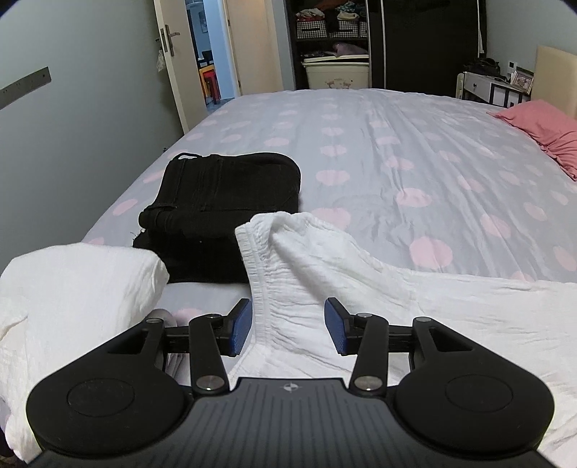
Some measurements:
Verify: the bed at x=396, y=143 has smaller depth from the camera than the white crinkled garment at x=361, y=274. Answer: no
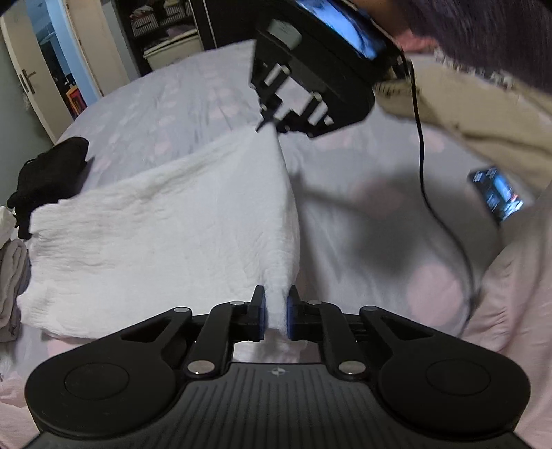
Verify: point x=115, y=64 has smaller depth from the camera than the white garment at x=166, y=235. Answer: no
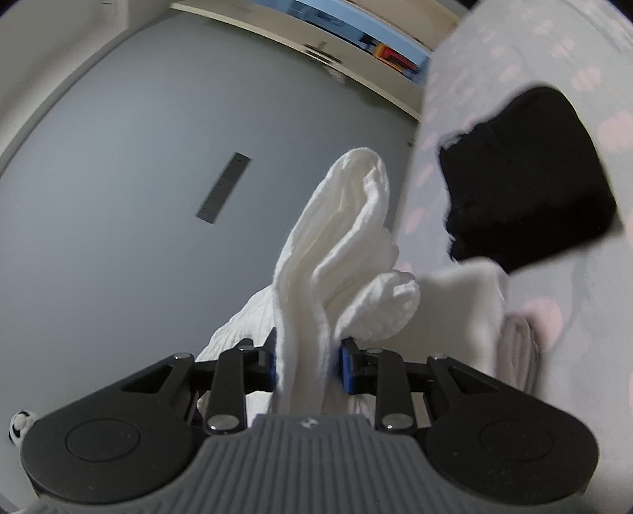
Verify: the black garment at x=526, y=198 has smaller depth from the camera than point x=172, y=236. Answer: yes
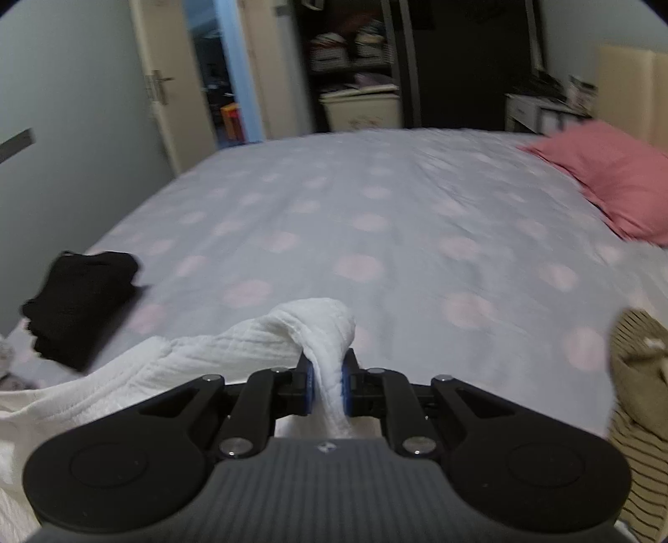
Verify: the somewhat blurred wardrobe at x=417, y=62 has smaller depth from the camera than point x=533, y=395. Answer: no
